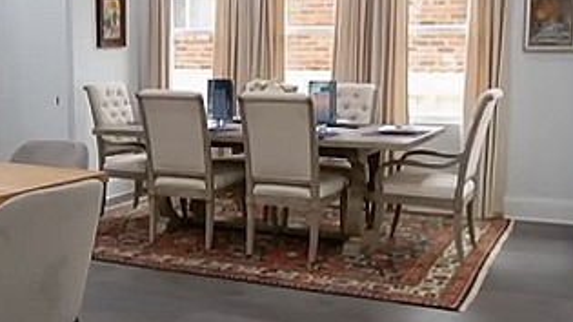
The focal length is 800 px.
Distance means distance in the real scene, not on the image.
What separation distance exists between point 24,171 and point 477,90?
14.7 feet

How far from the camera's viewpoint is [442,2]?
656 centimetres

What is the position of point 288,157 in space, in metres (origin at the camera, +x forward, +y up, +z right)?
(4.73, 0.02, 0.00)

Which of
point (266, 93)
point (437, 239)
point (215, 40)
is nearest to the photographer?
point (266, 93)

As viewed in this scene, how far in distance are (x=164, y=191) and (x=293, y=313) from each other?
4.92ft

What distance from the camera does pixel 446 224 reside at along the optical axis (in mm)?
6039

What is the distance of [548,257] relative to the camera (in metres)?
5.24

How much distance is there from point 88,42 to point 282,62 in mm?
1640

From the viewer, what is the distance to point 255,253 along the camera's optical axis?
500 centimetres

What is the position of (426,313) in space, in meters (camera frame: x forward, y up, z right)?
(4.02, -0.73, 0.64)

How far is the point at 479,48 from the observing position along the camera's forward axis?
6298 millimetres

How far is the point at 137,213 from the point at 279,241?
133cm

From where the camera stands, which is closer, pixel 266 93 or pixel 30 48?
pixel 266 93

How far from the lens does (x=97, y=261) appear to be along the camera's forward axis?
476cm

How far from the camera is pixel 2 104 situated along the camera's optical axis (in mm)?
6584

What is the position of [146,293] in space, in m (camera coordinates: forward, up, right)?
(4.15, -0.69, -0.73)

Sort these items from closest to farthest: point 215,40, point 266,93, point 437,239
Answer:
point 266,93
point 437,239
point 215,40

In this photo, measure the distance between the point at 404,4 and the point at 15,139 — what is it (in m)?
3.36

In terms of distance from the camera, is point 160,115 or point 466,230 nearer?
point 160,115

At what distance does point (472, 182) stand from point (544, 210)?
1.52m

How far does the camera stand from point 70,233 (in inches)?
76.5

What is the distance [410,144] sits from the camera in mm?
4704
